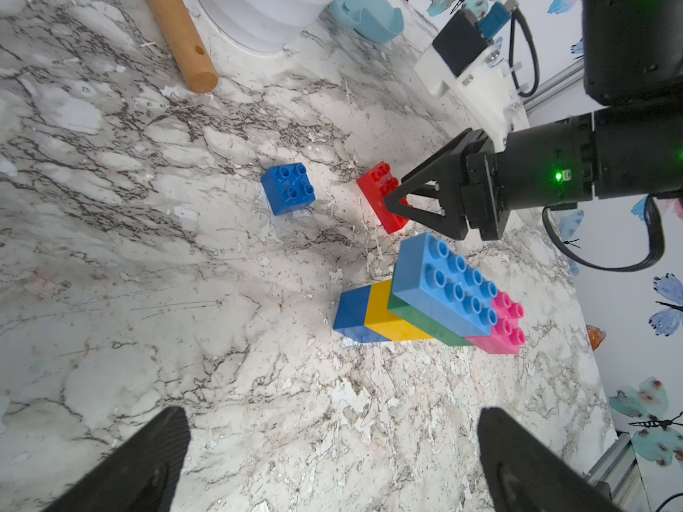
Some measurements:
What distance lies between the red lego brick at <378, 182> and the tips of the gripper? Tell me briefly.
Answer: 237 mm away.
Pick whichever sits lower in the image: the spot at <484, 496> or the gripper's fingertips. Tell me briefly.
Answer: In the image, the spot at <484, 496> appears lower than the gripper's fingertips.
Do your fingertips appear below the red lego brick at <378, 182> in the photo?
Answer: Yes.
